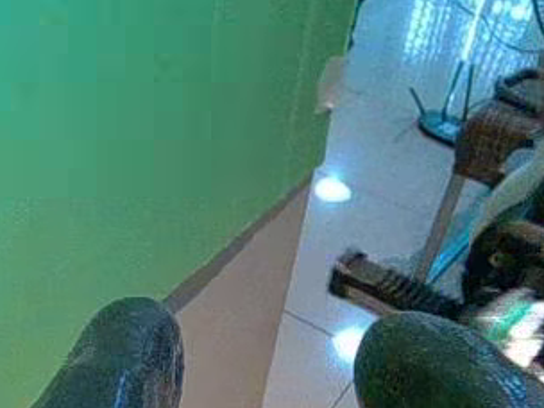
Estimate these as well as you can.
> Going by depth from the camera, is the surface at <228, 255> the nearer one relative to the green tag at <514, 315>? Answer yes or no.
No.
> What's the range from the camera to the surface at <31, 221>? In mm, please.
~328 mm.
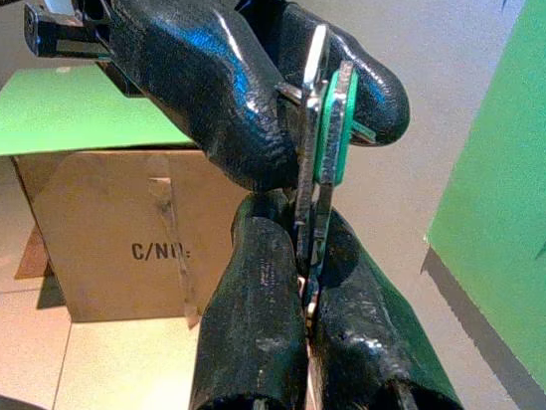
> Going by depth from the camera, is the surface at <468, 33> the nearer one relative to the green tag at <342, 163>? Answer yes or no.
No.
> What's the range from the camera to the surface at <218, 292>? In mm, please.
~69 mm.
